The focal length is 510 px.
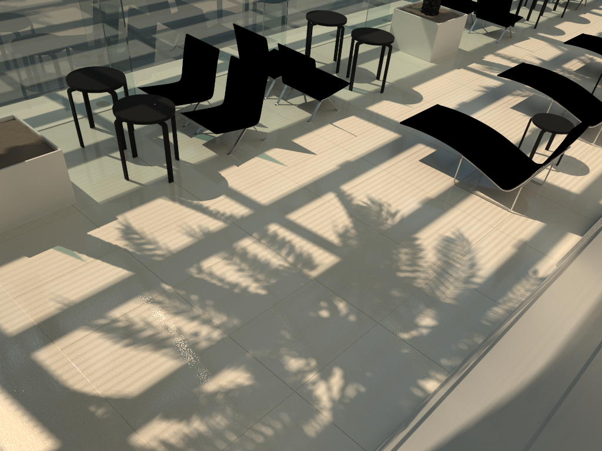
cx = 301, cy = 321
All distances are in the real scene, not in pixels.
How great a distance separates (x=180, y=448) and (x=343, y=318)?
1.91 metres

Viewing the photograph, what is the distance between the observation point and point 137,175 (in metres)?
6.16

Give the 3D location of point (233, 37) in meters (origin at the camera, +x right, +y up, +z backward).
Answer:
(-1.07, 4.47, -8.09)

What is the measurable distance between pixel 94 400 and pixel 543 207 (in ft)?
18.5

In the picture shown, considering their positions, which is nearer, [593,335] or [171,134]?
[593,335]

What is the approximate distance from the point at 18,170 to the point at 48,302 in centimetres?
143

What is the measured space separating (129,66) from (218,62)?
6.56 ft

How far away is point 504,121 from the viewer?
8.03 meters

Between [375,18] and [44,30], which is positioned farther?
[375,18]

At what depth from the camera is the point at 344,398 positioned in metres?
4.20

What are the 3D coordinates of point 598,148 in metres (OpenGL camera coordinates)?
(4.45, 2.59, -7.68)

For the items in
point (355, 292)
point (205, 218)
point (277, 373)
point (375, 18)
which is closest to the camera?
point (277, 373)

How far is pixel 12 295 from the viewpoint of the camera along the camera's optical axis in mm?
4664

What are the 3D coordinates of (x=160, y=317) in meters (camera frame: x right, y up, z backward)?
(-1.27, 0.03, -4.63)

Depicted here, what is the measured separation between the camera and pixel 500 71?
9.48 metres

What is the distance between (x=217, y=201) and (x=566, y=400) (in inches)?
233

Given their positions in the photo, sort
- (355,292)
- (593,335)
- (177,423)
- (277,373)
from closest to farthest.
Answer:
(593,335)
(177,423)
(277,373)
(355,292)

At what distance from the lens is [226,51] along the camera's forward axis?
8.14 metres

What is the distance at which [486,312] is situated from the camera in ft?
16.5

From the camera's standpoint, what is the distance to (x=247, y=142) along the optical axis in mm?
6923

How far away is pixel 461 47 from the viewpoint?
33.5 feet

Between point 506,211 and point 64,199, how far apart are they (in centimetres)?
514

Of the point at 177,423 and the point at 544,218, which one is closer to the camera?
the point at 177,423
